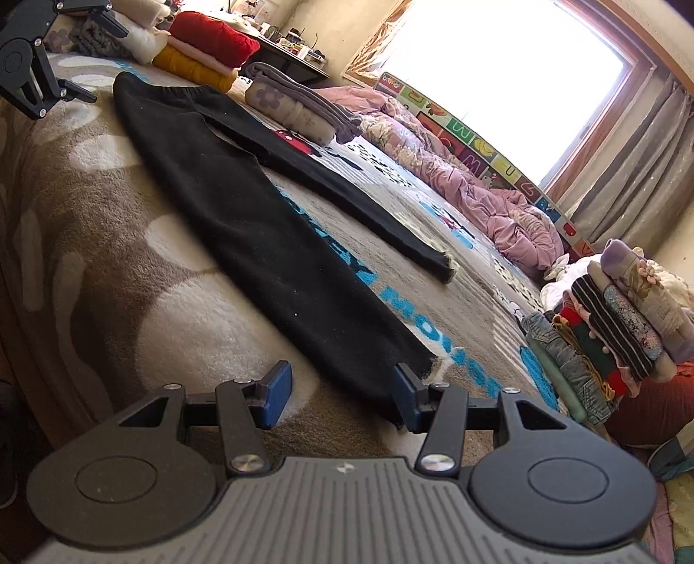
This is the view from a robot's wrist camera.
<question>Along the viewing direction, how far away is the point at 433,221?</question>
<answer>0.727 meters.</answer>
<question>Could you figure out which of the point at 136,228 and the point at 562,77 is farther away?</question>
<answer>The point at 562,77.</answer>
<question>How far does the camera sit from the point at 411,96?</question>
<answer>1.711 meters.</answer>
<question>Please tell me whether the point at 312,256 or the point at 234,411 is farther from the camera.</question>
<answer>The point at 312,256.</answer>
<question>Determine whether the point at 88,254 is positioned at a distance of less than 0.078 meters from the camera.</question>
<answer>No.</answer>
